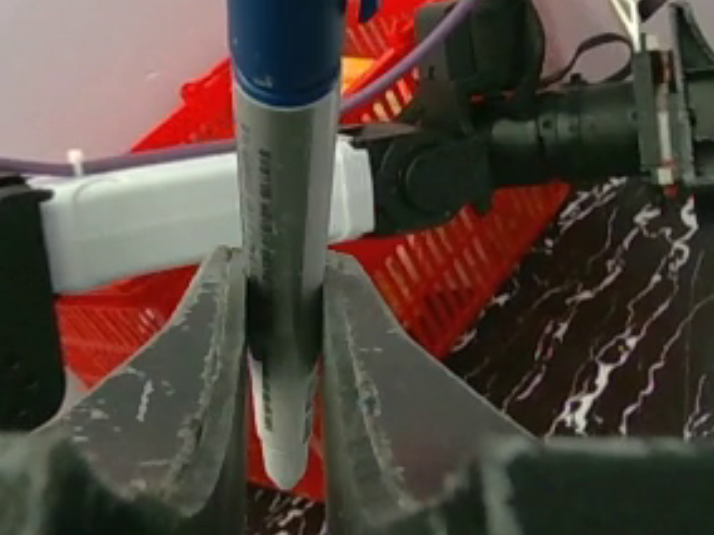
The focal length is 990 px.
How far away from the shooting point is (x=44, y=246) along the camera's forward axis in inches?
18.51

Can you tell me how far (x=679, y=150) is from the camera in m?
0.51

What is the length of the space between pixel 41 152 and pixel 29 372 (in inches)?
17.92

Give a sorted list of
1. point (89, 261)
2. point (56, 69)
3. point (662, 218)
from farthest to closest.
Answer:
point (56, 69) → point (662, 218) → point (89, 261)

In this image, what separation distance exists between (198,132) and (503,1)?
46.5 centimetres

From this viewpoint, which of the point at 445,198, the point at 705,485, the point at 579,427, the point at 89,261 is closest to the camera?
the point at 705,485

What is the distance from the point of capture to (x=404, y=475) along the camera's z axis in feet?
0.24

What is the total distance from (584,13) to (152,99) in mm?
415

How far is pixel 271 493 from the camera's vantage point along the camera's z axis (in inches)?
30.95

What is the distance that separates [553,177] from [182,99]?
0.49 m

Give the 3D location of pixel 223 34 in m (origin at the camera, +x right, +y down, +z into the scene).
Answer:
(-0.139, -0.242, 1.002)

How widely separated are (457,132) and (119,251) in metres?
0.21

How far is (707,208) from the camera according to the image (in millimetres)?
602

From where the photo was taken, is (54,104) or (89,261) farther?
(54,104)

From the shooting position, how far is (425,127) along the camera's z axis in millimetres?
601

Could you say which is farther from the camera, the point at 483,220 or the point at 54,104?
the point at 54,104

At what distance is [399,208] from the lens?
55.7cm

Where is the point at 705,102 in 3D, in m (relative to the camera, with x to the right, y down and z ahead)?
(0.182, -0.087, 0.520)

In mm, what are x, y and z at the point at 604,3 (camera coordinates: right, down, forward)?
(207, -222, 821)

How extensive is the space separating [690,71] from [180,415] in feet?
1.59

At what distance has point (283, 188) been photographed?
111mm

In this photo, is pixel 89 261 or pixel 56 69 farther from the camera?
pixel 56 69

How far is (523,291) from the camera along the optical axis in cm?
83.0
